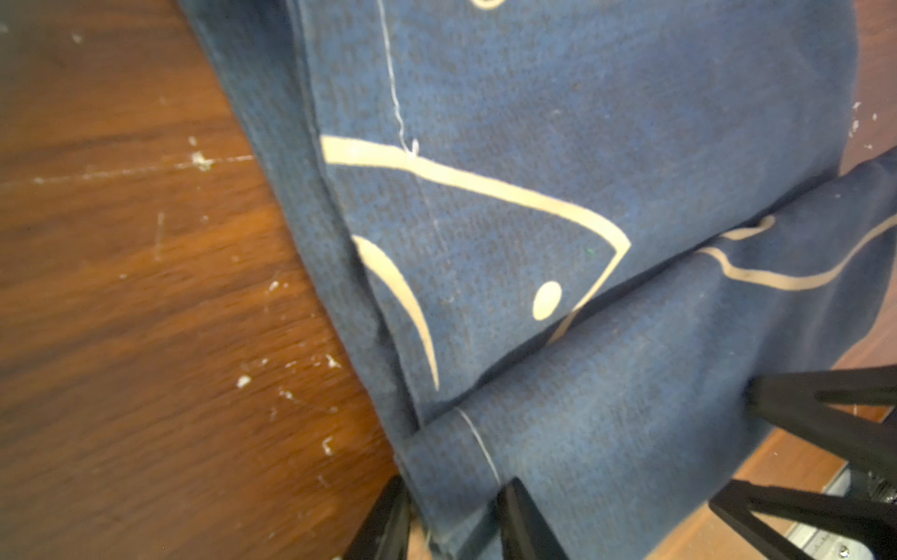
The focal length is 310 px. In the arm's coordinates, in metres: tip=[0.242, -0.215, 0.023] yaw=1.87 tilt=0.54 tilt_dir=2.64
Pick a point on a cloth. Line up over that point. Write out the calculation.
Cloth: at (515, 160)
Going straight down, the gripper lands at: (447, 463)
Error right in the image ≈ 0.019 m
Error up in the image ≈ 0.083 m
Image right, in the arm's axes = (cos(yaw), sin(yaw)) = (cos(1.87), sin(1.87)) = (-0.295, 0.956)
Image up, in the arm's axes = (-sin(yaw), cos(yaw)) = (-0.956, -0.295)
Move = error right × image right + error up × image up = 0.019 × (-0.295, 0.956) + 0.083 × (-0.956, -0.295) = (-0.085, -0.006) m
Goal = tip + move = (0.242, -0.215) + (-0.085, -0.006) = (0.157, -0.221) m
Length of the move = √((-0.085)² + (-0.006)²) = 0.085 m
Lined up already (within 0.02 m)? 0.085 ≥ 0.02, so no
